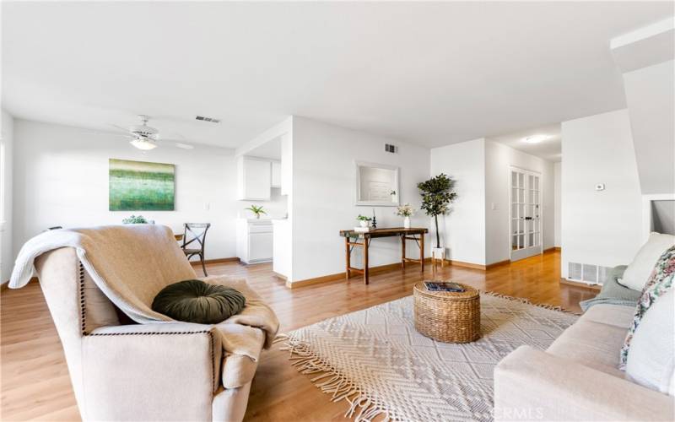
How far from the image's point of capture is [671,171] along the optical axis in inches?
113

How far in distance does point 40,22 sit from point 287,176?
2.51m

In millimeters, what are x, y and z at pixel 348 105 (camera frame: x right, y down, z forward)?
(141, -1298, 3398)

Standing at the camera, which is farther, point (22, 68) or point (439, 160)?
point (439, 160)

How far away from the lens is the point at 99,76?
103 inches

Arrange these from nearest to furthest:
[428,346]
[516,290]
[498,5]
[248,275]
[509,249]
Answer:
[498,5], [428,346], [516,290], [248,275], [509,249]

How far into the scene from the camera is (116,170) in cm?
460

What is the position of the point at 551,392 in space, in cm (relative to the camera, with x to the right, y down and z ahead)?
(57, 49, 73)

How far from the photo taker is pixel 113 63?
238 cm

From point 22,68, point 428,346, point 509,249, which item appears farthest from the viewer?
point 509,249

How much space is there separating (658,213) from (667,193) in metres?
0.28

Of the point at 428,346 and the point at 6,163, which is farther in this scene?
the point at 6,163

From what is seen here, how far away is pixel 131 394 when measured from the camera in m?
1.07

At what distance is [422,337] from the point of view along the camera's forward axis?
2.21 metres

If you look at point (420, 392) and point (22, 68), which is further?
point (22, 68)

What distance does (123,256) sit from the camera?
1.42 meters

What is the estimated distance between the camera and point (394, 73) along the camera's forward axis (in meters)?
2.60

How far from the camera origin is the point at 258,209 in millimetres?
5840

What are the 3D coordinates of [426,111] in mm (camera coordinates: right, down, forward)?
(1165, -1298, 3602)

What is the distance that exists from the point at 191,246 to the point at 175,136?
205 centimetres

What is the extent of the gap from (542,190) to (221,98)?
7.14 m

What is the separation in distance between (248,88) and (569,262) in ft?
15.6

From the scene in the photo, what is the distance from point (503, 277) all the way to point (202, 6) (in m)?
4.76
